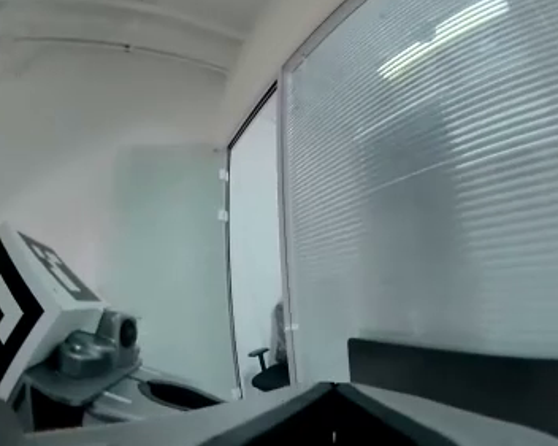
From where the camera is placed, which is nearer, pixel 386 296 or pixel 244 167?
pixel 386 296

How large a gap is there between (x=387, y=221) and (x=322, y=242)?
0.28 m

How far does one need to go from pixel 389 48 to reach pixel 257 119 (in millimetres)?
1130

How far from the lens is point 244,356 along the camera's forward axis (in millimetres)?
1633

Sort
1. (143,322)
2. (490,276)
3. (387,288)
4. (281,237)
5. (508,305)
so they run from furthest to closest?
(143,322)
(281,237)
(387,288)
(490,276)
(508,305)

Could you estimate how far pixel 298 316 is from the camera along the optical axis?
913 mm

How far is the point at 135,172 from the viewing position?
1.73 metres

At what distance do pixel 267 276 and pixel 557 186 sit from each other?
1699mm

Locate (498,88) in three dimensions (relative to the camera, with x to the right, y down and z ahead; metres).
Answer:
(0.443, -0.320, 0.358)

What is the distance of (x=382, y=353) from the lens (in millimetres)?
507

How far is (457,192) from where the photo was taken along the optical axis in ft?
1.43

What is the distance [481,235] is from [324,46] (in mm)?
1007

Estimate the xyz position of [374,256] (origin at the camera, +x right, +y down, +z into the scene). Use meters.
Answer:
(0.263, 0.089, 0.620)

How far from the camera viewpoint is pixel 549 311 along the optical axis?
0.23 m

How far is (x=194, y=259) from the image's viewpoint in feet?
5.56

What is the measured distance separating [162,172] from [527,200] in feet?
6.58

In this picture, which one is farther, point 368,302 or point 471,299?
point 368,302

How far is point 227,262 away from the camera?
1749 mm

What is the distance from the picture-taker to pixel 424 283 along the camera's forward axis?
0.48 m

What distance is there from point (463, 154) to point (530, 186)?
0.16 metres

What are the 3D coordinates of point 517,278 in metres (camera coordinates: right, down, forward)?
(0.437, 0.089, 0.298)

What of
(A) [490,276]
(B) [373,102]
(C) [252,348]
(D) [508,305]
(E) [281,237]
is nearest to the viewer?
(D) [508,305]

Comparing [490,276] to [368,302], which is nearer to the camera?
[490,276]
